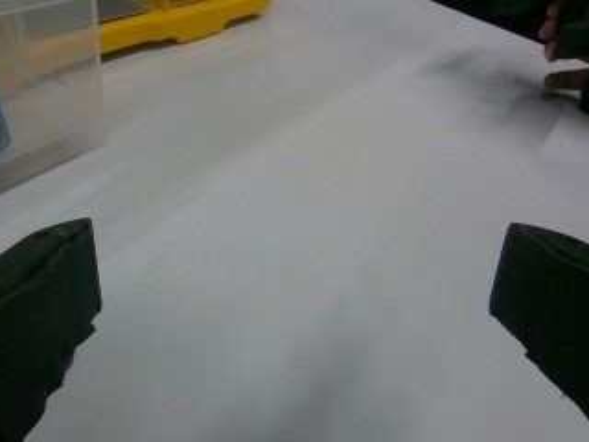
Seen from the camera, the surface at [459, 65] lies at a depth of 0.428 metres.
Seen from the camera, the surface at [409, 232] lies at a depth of 0.235 metres.
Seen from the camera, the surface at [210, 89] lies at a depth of 0.286 metres.
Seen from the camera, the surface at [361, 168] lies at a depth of 0.265 metres.
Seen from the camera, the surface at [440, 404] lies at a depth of 0.170 metres.
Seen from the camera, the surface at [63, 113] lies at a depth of 0.176 metres.
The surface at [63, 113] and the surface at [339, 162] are 0.162 metres apart.
